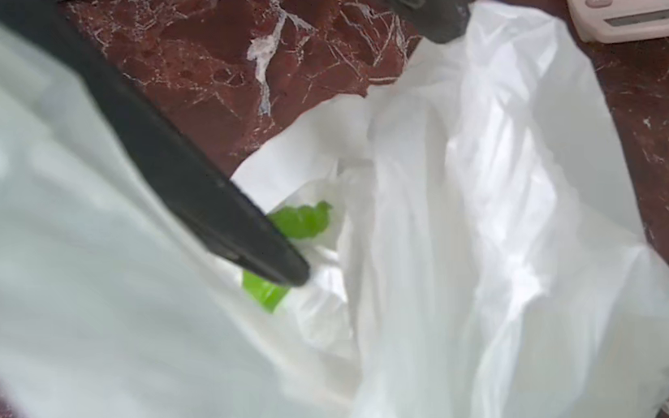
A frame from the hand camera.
Which one's nearer, the spot at x=206, y=191 or the spot at x=425, y=23?
=> the spot at x=206, y=191
Estimate how far from the lens the spot at x=654, y=184 is.
=> about 0.314 m
At what distance from the camera does the spot at x=645, y=44 appear?
=> about 0.353 m
Looking at this photo, what's the depth of the spot at x=207, y=168?
=> about 0.091 m
